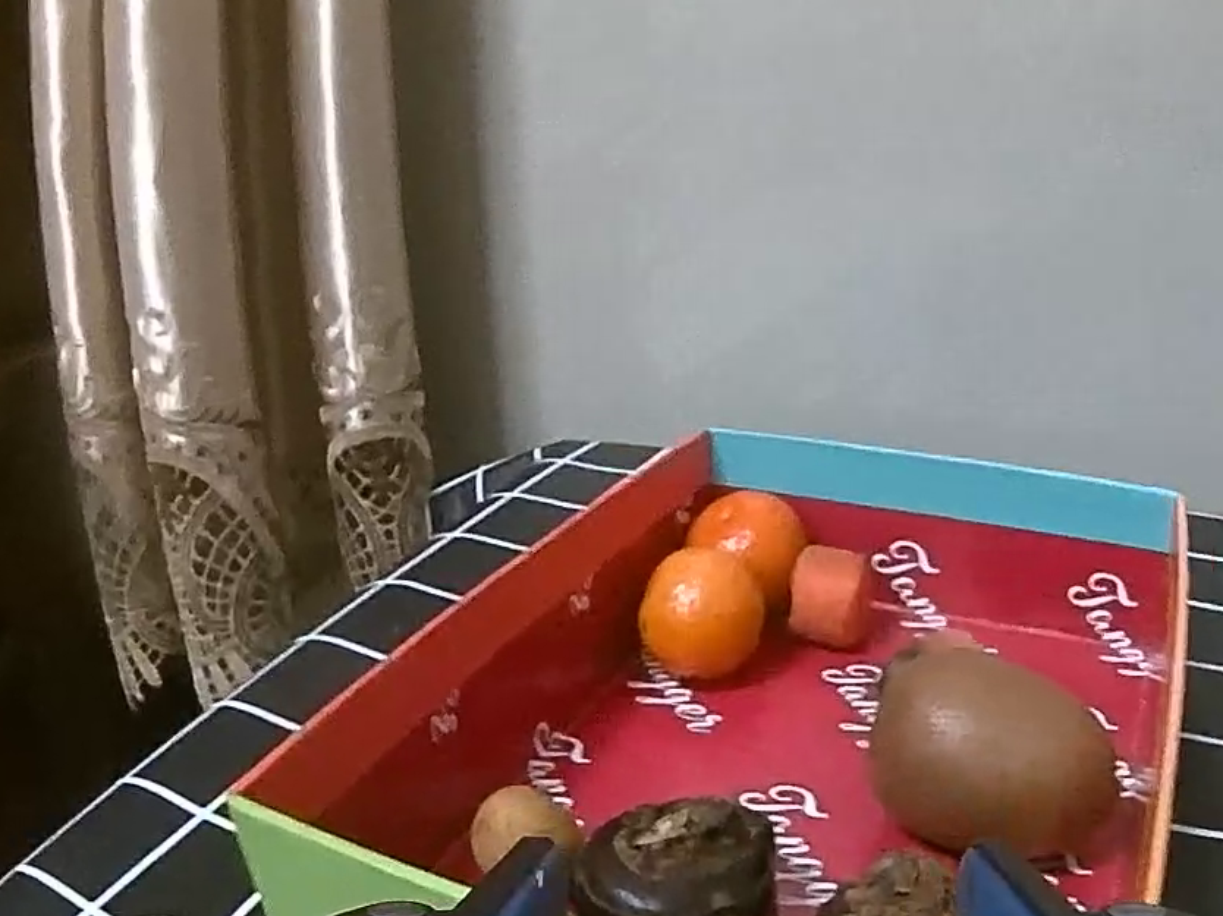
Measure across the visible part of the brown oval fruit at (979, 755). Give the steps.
Real span: about 6.2 cm
Opposite edges: (876, 713), (1116, 811)
Apparent span = sqrt((1116 - 876)^2 + (811 - 713)^2) = 259 px
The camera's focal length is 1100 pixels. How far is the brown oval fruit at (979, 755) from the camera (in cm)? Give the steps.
Distance = focal length * real span / apparent span = 1100 * 6.2 / 259 = 26.3 cm
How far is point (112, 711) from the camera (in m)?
0.63
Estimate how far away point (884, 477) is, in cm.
36.8
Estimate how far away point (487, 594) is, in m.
0.27
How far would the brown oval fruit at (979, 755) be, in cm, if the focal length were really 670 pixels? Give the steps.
Distance = focal length * real span / apparent span = 670 * 6.2 / 259 = 16.0 cm
